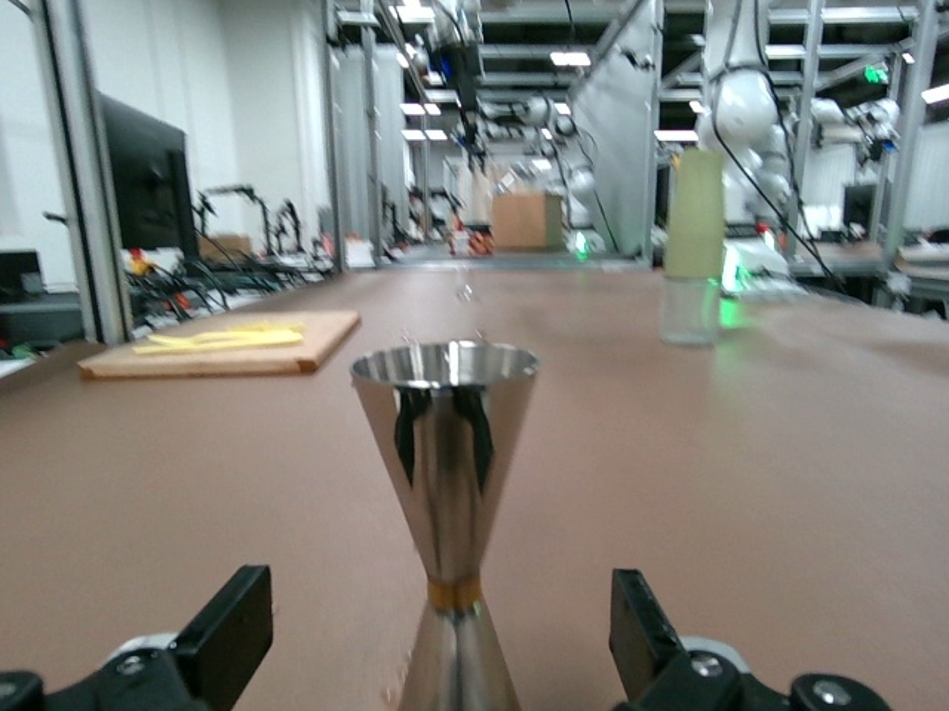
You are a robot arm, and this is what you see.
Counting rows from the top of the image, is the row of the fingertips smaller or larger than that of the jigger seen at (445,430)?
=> The row number is larger for the fingertips.
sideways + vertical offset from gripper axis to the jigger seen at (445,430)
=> 0.2 centimeters right and 4.9 centimeters up to line up with the jigger seen at (445,430).
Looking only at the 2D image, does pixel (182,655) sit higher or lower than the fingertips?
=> Pixel (182,655) is lower in the 2D image.
